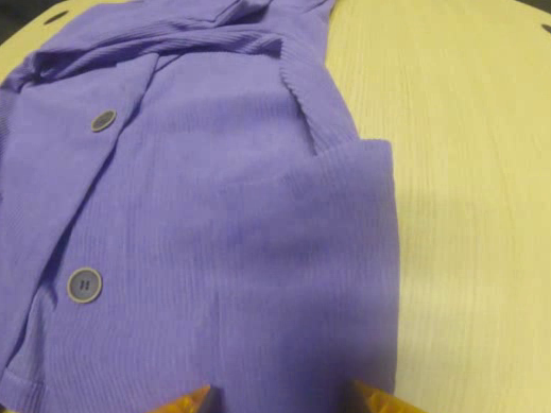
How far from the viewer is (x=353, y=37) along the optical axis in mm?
275

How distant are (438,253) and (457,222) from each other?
0.03 meters

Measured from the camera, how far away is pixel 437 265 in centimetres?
15.3

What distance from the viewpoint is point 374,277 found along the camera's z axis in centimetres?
14.3

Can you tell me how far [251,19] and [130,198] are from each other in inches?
8.48

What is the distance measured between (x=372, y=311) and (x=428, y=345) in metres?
0.04

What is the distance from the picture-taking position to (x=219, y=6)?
0.26 m

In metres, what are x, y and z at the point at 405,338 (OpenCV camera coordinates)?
(0.059, 0.066, 0.135)

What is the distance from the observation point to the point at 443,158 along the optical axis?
0.19 m

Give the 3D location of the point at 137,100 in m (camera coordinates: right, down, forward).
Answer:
(-0.102, -0.093, 0.230)

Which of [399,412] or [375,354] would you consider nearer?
[399,412]

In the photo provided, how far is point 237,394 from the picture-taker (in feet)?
0.41

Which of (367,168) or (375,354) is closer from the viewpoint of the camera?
(375,354)

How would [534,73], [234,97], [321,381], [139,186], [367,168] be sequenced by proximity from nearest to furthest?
[321,381] < [367,168] < [139,186] < [234,97] < [534,73]

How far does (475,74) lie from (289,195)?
0.720ft

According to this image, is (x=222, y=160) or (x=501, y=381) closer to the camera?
(x=501, y=381)

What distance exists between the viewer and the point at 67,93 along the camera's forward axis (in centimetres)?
25.6

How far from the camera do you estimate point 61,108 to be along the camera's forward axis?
0.24 metres

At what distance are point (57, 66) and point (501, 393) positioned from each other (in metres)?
0.46

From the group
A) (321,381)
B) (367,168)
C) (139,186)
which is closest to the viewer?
(321,381)

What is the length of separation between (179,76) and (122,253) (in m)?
0.17

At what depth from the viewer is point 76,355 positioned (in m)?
0.14

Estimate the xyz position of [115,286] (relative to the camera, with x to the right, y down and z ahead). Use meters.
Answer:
(-0.085, 0.045, 0.160)
